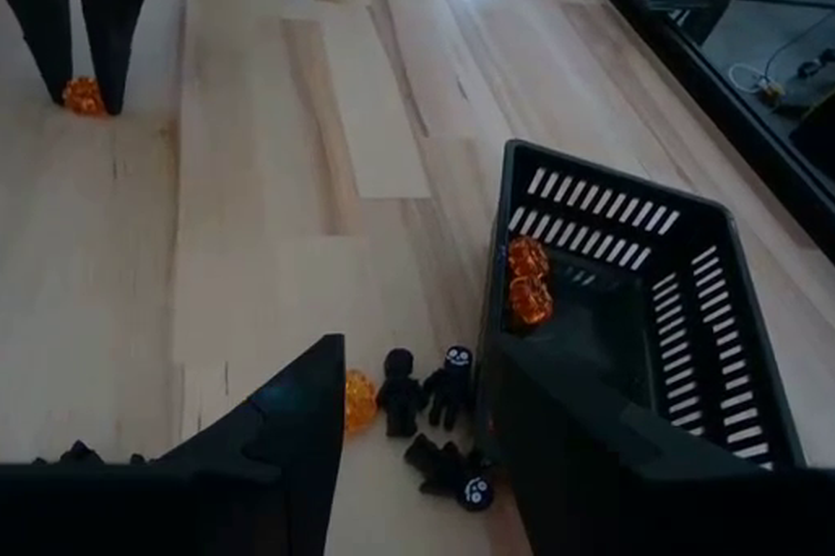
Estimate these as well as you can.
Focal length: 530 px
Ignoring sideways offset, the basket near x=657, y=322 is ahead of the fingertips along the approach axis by 137 mm.
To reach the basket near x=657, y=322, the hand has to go right.
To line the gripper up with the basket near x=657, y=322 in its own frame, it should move 134 mm right and 61 mm down.
